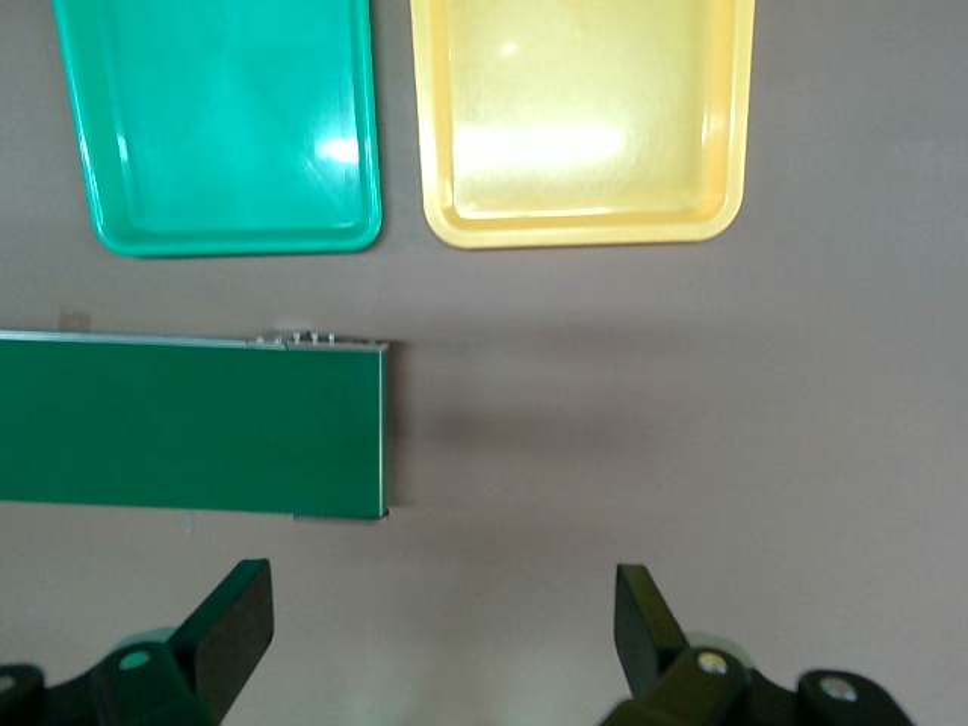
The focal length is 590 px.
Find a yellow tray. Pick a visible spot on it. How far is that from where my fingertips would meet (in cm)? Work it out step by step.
Where the fingertips would meet: at (449, 578), depth ~ 16.4 cm
Yellow tray: at (583, 121), depth ~ 49.6 cm
Ahead = object depth - fingertip depth = 49.6 - 16.4 = 33.2 cm
Right of the fingertips ~ 9.2 cm
Down from the fingertips ~ -26.7 cm
Total distance = sqrt(ahead**2 + right**2 + down**2) = sqrt(33.2**2 + 9.2**2 + (-26.7)**2) = 43.6 cm
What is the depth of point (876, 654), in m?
0.608
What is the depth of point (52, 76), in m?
0.496
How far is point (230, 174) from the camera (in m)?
0.512
